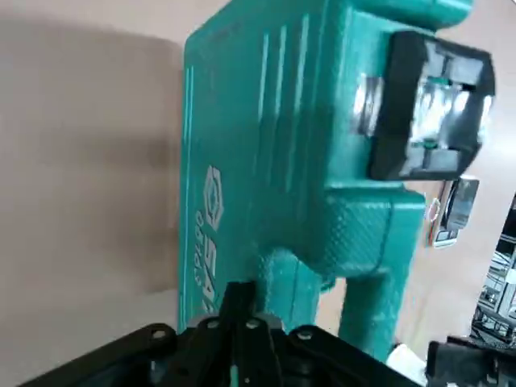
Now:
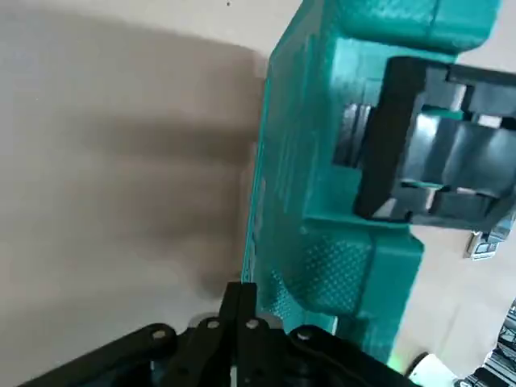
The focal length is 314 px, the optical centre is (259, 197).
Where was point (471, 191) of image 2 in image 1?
moved
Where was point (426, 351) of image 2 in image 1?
[398, 342]
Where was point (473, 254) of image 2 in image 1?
[434, 242]
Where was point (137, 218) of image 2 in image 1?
[51, 219]
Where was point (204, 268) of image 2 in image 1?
[137, 270]
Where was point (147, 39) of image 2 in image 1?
[39, 28]
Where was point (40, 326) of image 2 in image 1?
out of view
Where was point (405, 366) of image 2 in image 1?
hidden
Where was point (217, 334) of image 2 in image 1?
on the gripper
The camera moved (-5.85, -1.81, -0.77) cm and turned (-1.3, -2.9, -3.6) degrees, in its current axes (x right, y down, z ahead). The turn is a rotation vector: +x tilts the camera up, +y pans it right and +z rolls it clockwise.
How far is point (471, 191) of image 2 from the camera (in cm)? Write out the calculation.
Same point in image 1: it moved, so can't triangulate
Depth by eye ≈ 9.6 cm
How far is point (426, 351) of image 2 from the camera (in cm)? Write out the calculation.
Same point in image 1: (398, 342)
Lens distortion: small
Corrected for the turn = (398, 342) rotated by (1.3, 2.9, 3.6) degrees = (406, 346)
Shift in x = 406 − 426 = -20 px
Pixels from centre = 406 − 259 = 147 px
Depth = (focal length × move right − pixels from centre × move ahead) / shift = (314 × (-5.85) − 147 × (-0.77)) / (-20) = (-1836.9 − (-113.19)) / (-20) = -1723.71 / (-20) = 86.2 cm
